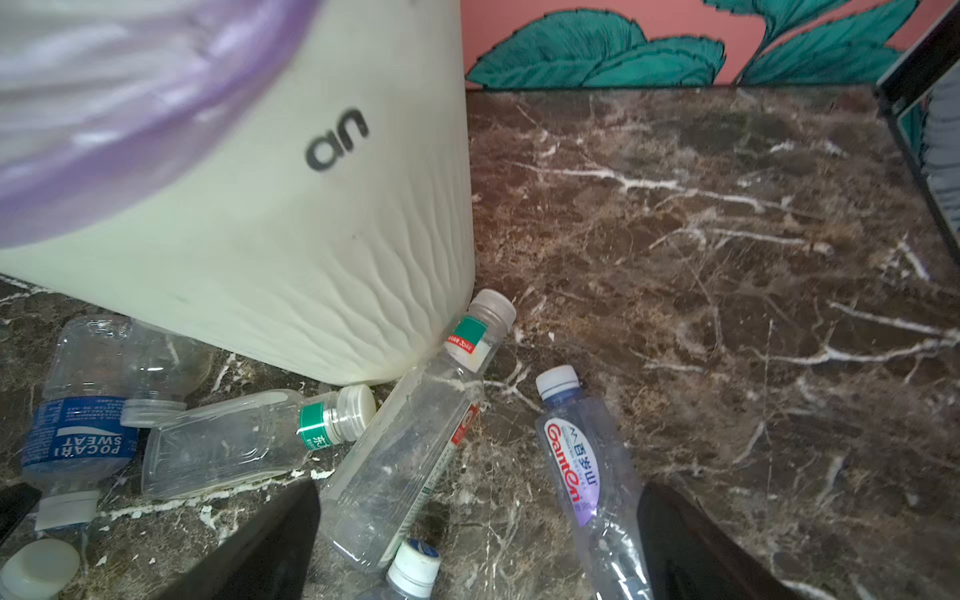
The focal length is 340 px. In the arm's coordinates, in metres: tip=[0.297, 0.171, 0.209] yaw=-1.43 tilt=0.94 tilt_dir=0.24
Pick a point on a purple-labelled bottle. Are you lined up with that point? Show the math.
Purple-labelled bottle: at (574, 468)
Spot straight below the gripper: (504, 495)
Offset right in the picture ≈ 0.050 m
Offset up in the picture ≈ 0.016 m
Picture right, in the arm's axes = (cos(yaw), sin(yaw)) = (cos(-1.43), sin(-1.43)) = (0.140, -0.990)
Picture up, in the arm's axes = (-sin(yaw), cos(yaw)) = (0.990, 0.140)
Move = offset right × picture right + offset up × picture up = 0.050 × (0.140, -0.990) + 0.016 × (0.990, 0.140) = (0.023, -0.047) m
Goal = tip + move = (0.297, 0.171) + (0.023, -0.047) = (0.320, 0.124) m
Length of the move = √(0.023² + (-0.047)²) = 0.052 m
Lined up (within 0.02 m)? 0.052 ≥ 0.02, so no
